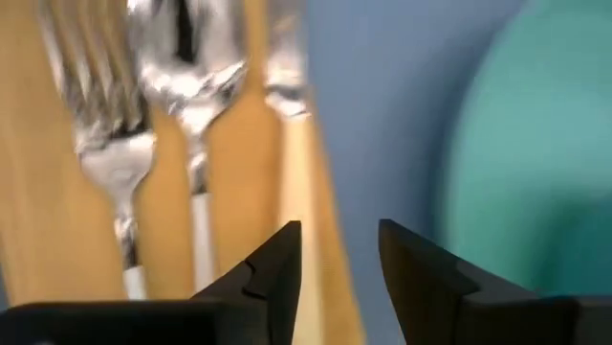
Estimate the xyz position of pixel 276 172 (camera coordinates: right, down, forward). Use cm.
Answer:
(-1.4, -0.1, 14.1)

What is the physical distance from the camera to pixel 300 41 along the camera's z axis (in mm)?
138

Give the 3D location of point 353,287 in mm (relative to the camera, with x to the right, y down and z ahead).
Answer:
(21, 51, 142)

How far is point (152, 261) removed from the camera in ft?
0.439

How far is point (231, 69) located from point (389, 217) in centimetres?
9.9

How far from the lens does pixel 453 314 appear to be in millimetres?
60

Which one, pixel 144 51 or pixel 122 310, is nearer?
pixel 122 310

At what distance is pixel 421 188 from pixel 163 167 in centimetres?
12.0

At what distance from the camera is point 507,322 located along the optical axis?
0.046 meters

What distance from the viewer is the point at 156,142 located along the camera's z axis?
135mm

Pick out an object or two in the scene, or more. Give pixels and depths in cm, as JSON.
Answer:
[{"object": "silver fork", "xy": [109, 144], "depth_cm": 13.0}, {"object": "orange napkin", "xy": [48, 144], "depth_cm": 12.6}, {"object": "spoon", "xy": [186, 86], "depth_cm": 13.5}]

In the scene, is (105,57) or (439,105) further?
(439,105)

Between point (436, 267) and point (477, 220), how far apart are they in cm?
10.6

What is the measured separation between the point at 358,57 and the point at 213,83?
0.220 ft

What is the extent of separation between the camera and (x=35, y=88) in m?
0.125

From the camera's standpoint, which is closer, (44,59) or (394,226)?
(394,226)

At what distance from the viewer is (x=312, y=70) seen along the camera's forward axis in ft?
0.460

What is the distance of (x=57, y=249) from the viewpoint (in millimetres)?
127
